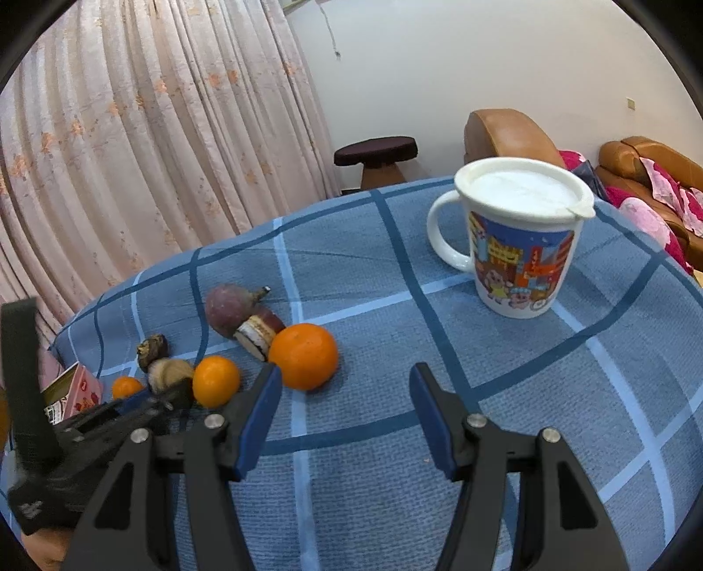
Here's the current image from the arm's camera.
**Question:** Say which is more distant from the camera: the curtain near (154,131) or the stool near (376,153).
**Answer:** The stool.

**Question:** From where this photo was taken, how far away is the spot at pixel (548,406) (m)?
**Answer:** Around 0.117 m.

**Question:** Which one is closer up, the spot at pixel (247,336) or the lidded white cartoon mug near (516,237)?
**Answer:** The lidded white cartoon mug near (516,237).

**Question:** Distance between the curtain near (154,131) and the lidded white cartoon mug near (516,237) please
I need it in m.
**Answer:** Around 1.434 m.

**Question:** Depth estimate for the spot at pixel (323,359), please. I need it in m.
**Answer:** Around 0.163 m.

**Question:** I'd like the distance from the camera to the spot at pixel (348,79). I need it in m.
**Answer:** Around 1.697 m.

